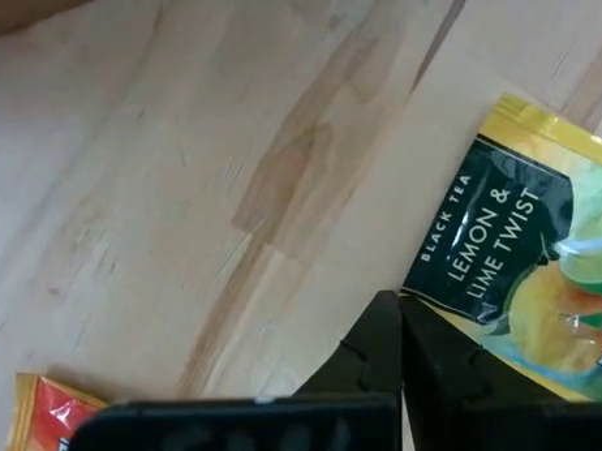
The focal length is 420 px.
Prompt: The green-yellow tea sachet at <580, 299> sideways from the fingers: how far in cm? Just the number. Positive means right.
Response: +4.5

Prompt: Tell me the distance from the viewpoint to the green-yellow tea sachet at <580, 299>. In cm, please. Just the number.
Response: 10.7

